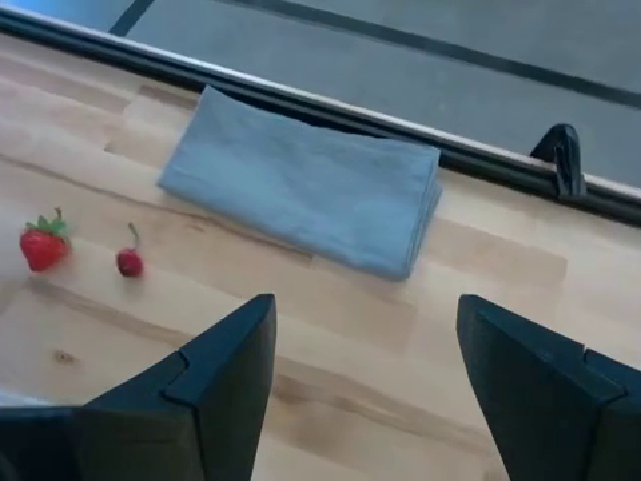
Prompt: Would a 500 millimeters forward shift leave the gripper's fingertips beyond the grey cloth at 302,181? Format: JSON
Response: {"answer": true}

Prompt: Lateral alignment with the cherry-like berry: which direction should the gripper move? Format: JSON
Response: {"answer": "left"}

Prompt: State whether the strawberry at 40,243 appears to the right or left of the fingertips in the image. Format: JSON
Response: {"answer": "left"}

